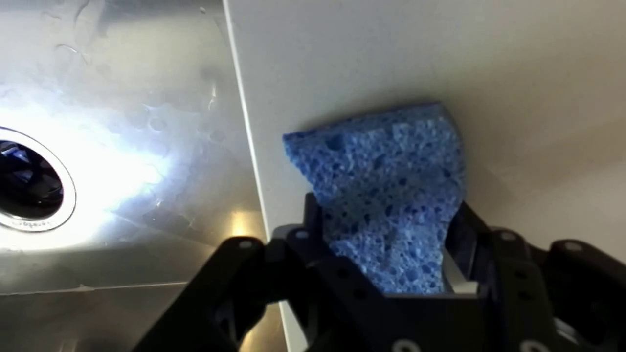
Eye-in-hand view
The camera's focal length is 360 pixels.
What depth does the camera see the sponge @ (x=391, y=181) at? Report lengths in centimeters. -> 14 centimeters, roughly.
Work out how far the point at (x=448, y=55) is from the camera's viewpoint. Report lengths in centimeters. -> 13 centimeters.
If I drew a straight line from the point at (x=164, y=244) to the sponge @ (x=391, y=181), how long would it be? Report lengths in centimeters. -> I'd say 32 centimeters.
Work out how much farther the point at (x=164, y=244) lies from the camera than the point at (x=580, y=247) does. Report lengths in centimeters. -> Estimated 27 centimeters.
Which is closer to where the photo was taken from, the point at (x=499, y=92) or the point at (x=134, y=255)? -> Should be the point at (x=499, y=92).
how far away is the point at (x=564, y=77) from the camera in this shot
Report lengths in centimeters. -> About 14 centimeters.
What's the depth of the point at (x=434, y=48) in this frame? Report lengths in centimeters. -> I'd estimate 13 centimeters.
